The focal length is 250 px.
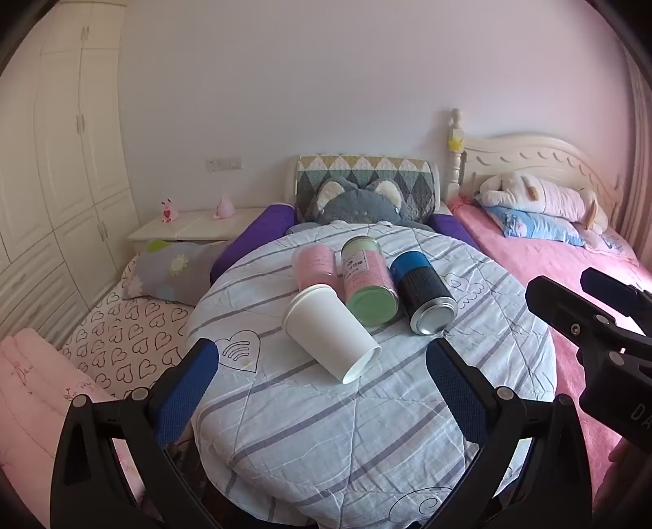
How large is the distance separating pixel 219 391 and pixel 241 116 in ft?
4.59

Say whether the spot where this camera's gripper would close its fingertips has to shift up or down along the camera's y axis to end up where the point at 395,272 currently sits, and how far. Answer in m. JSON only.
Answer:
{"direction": "up", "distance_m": 0.028}

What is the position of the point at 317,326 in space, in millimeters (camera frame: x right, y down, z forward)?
(-3, 57, 238)

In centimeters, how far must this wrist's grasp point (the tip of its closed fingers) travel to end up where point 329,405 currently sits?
12.9

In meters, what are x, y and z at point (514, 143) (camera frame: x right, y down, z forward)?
(1.062, -0.682, 0.932)

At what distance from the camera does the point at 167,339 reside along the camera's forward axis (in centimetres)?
81.6

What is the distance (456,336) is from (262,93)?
54.87 inches

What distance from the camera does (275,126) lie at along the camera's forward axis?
3.868 ft

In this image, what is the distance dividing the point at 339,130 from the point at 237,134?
57.5 centimetres

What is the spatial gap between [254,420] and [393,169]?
113.3 cm

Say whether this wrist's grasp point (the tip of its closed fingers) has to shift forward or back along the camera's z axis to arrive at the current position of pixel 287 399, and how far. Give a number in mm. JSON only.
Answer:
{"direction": "forward", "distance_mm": 90}

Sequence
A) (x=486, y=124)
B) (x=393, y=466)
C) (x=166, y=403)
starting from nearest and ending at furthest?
(x=166, y=403) → (x=393, y=466) → (x=486, y=124)

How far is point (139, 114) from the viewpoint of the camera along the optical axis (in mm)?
1176

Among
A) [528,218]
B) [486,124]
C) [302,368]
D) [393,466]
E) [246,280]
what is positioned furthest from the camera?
[486,124]

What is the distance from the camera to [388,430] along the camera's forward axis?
18.6cm

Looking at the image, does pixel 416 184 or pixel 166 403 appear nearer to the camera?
pixel 166 403

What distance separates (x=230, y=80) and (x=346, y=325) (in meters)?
1.47

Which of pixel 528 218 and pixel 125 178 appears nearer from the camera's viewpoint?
pixel 528 218

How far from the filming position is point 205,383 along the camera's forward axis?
9.0cm

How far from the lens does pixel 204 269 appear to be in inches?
38.52

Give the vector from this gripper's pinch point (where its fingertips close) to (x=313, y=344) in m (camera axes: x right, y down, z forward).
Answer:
(-0.007, 0.040, 0.106)

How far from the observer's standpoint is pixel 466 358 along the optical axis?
0.793 ft

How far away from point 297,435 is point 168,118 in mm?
1793

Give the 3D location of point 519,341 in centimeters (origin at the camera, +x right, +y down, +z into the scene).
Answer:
(26.6, 9.8, 24.6)

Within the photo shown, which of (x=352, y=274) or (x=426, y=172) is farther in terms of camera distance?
(x=426, y=172)

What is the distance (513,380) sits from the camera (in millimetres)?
200

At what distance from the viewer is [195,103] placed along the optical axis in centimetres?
113.7
